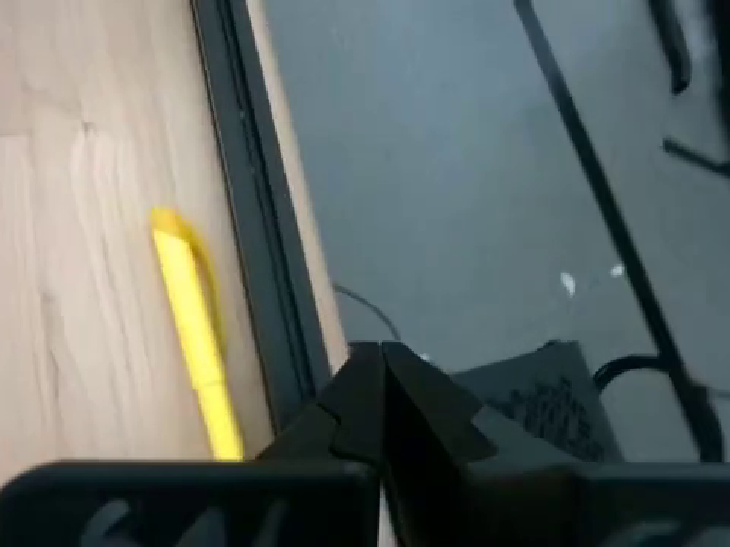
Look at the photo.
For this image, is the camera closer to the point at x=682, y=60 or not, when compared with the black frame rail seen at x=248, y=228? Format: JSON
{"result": false}
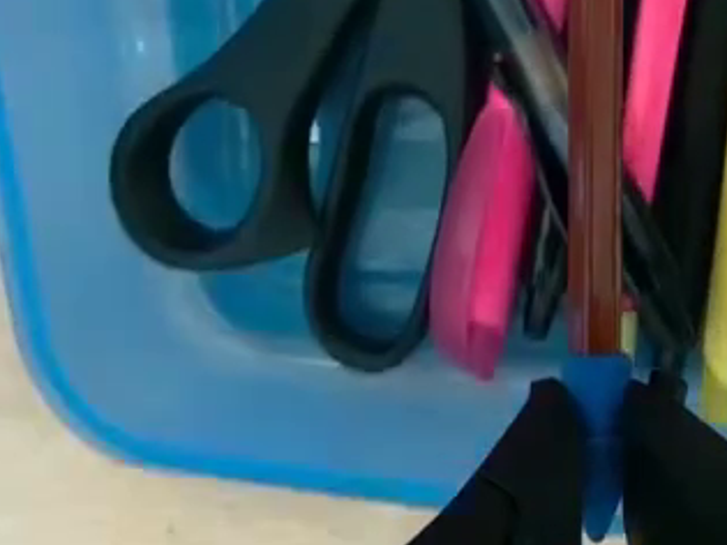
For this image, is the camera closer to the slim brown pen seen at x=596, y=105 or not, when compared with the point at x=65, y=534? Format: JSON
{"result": true}
